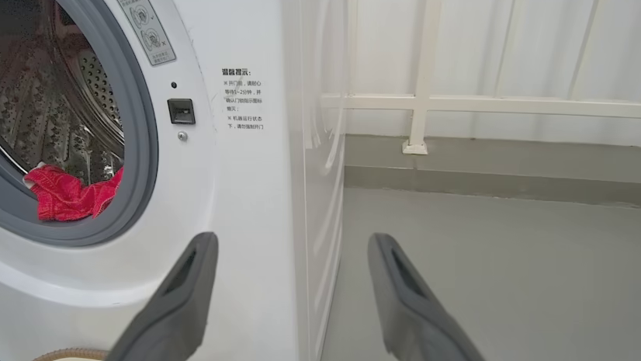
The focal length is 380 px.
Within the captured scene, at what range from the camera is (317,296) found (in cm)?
50.3

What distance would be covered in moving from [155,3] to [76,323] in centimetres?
40.4

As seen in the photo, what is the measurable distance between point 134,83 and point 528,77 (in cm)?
111.8

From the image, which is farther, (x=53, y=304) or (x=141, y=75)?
(x=53, y=304)

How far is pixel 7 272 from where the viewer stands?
1.442 feet

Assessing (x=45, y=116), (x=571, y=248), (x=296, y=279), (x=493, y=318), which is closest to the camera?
(x=296, y=279)

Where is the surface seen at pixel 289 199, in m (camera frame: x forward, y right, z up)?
(0.315, -0.027, -0.016)

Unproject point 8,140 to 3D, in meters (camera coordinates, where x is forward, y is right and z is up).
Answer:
(0.474, -0.433, 0.055)

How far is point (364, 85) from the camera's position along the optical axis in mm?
1169

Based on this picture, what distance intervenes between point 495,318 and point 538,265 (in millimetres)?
214

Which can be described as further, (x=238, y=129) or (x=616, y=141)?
(x=616, y=141)

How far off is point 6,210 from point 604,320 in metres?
0.94

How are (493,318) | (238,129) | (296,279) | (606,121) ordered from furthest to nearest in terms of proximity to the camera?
1. (606,121)
2. (493,318)
3. (296,279)
4. (238,129)

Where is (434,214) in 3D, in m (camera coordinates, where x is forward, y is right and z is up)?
(1.028, 0.294, -0.090)

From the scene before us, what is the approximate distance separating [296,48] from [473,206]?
2.963 feet

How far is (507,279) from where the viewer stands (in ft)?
2.63

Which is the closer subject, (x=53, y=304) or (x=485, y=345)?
(x=53, y=304)

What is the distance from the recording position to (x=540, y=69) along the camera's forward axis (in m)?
1.11

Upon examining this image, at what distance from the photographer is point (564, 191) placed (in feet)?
3.70

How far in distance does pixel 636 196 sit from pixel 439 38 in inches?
27.16

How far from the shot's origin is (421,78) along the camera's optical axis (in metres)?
1.08

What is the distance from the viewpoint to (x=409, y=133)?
1172 mm

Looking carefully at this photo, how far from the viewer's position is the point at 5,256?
1.436 ft
